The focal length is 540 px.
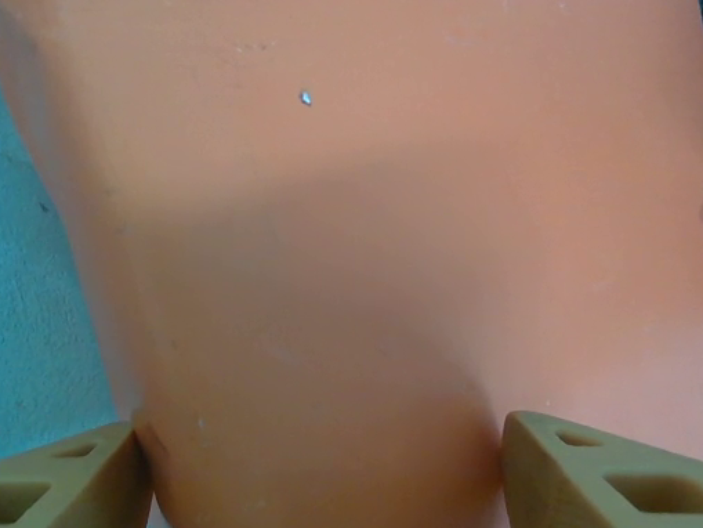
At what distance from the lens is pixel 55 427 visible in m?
0.12

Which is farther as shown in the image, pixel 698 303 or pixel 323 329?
pixel 698 303

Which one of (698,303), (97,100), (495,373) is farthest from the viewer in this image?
(698,303)

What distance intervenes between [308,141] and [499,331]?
0.05m

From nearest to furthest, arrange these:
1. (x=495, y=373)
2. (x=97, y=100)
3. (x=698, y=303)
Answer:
(x=97, y=100)
(x=495, y=373)
(x=698, y=303)

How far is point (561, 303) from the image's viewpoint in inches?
4.48

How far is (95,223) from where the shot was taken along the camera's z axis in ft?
0.26

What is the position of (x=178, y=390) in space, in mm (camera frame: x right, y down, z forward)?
(-25, 18, 78)

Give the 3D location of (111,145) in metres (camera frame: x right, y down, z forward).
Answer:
(-0.036, -0.018, 0.078)

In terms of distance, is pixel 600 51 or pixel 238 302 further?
pixel 600 51

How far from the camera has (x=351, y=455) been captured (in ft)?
0.28

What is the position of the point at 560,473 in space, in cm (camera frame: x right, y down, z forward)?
(2.8, 2.8, 7.4)

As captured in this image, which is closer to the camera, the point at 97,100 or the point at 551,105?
the point at 97,100

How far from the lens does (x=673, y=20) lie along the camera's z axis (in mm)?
132

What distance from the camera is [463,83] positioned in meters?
0.11

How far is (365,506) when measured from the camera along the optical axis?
3.41 inches

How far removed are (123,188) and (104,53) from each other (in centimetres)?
2.1

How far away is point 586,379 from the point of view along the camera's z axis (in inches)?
4.54

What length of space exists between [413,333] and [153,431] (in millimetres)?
45

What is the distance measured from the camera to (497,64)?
0.361 feet

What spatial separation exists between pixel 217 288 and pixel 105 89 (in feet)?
0.11

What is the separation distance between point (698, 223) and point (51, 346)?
0.15 m
